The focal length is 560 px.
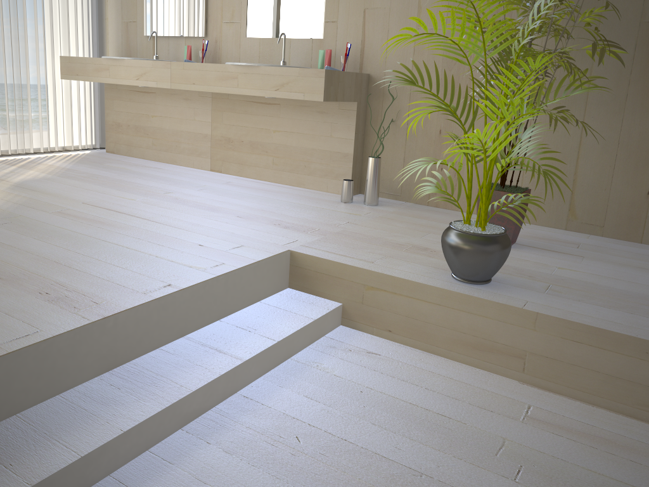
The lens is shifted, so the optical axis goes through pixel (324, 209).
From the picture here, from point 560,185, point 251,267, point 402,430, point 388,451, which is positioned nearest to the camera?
point 388,451

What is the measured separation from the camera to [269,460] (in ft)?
4.79

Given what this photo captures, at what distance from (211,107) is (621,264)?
113 inches

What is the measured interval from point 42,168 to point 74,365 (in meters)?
2.72

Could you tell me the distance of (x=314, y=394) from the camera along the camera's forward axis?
5.85ft

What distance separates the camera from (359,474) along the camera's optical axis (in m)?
1.43

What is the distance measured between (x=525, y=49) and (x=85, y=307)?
5.87 ft

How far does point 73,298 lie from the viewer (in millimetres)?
1742

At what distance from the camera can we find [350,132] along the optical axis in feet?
11.6

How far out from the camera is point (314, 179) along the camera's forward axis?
3.73 m

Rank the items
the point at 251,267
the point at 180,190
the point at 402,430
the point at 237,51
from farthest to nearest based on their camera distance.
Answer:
the point at 237,51 > the point at 180,190 > the point at 251,267 > the point at 402,430

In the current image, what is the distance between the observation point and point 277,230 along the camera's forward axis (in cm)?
268

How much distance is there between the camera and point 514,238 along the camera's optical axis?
267 cm

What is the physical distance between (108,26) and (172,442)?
417cm

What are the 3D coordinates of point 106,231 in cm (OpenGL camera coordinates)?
(-96, -9, -249)

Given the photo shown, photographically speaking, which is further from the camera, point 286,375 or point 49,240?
point 49,240

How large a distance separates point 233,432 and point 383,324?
815mm

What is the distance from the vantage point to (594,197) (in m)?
2.97

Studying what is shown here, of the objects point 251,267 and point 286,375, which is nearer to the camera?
point 286,375

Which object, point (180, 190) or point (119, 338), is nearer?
point (119, 338)

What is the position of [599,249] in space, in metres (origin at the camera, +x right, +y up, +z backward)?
(1.33, -0.19, -2.72)

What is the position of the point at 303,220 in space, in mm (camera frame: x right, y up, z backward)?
(-110, -55, -2909)

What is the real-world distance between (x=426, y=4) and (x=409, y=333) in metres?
2.04
